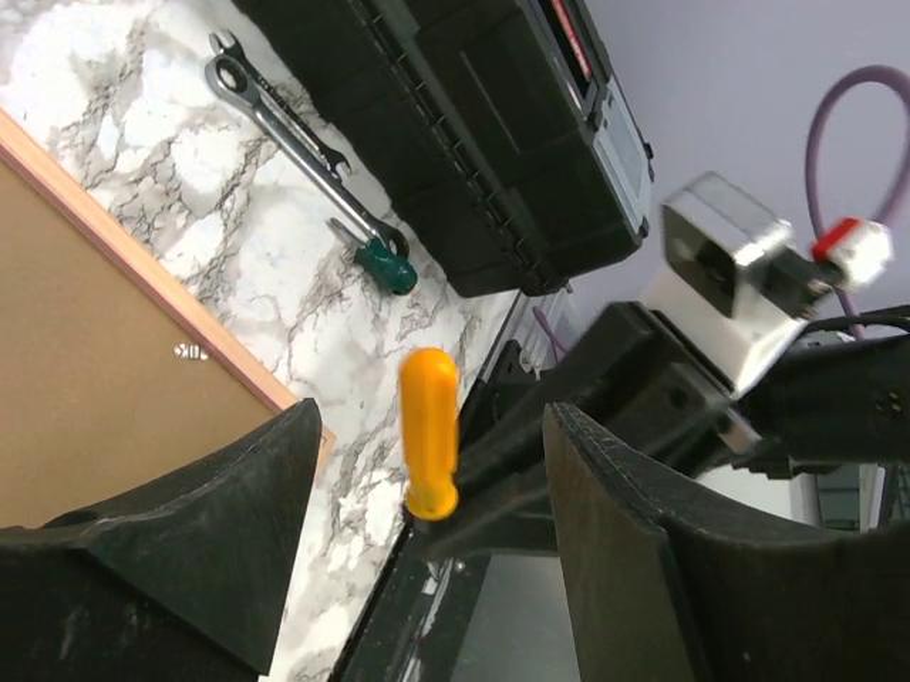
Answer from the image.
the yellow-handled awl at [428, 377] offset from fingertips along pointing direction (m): 0.02
